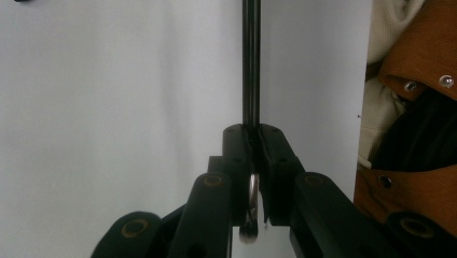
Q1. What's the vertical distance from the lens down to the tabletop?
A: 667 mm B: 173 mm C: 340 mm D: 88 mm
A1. B

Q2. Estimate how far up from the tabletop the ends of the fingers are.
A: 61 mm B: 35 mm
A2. A

